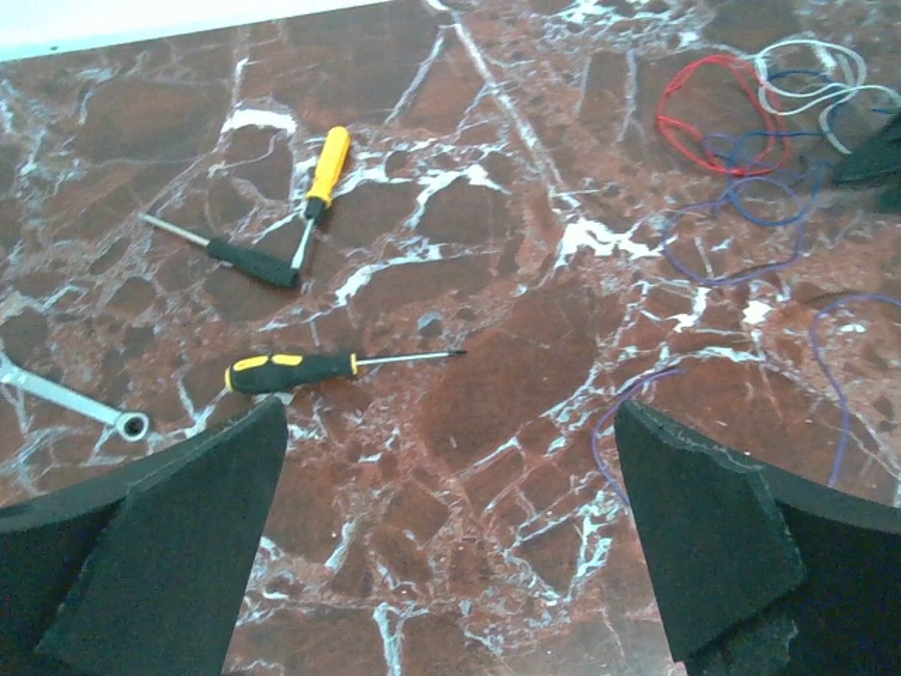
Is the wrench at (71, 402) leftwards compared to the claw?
Yes

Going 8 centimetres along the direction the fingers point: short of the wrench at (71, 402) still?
Yes

